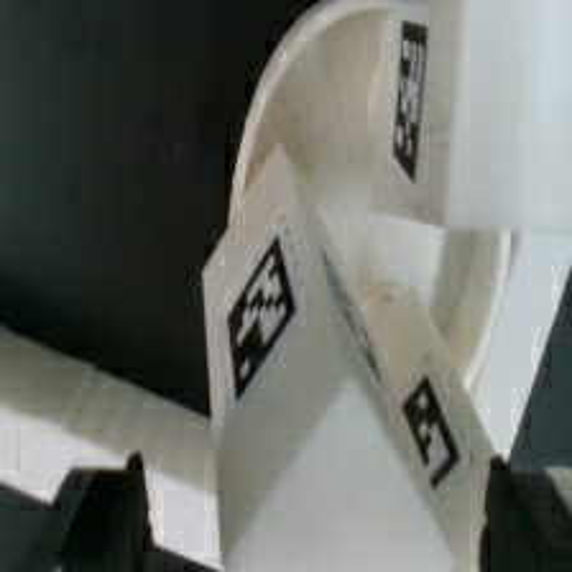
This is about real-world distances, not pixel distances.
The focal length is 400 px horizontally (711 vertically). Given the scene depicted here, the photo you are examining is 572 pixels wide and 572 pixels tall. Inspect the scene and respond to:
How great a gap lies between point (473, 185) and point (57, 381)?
16.7cm

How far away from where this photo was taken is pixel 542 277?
147mm

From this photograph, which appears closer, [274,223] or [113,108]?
[274,223]

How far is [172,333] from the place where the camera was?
0.597 feet

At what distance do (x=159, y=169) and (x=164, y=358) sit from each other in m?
0.05

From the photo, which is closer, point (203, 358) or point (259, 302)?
point (259, 302)

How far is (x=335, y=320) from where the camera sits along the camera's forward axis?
0.08 m

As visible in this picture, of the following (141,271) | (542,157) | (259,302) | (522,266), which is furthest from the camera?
(141,271)

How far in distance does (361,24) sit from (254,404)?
90mm

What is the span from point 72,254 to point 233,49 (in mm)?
85

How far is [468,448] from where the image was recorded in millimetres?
112

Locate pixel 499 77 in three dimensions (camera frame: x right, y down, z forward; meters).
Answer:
(0.037, -0.020, 0.072)

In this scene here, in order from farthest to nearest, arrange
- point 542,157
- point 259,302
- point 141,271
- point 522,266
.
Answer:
1. point 141,271
2. point 522,266
3. point 259,302
4. point 542,157

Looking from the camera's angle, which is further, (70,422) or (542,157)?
(70,422)

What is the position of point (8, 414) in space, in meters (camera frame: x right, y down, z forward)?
(-0.107, 0.029, 0.154)

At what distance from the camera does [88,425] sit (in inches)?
6.41

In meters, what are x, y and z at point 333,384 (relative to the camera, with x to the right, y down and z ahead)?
(0.008, 0.011, 0.076)

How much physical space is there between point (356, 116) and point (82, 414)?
0.13 meters

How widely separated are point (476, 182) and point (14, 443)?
169 millimetres

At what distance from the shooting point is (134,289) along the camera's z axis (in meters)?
0.18

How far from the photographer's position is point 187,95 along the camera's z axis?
16.1 centimetres

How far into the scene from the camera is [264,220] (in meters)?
0.12

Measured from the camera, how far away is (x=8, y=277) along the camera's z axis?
0.573ft
